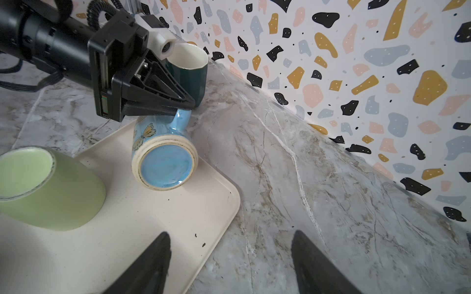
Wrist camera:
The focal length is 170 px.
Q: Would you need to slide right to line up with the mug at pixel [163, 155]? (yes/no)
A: no
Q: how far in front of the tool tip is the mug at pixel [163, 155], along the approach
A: 0.116 metres
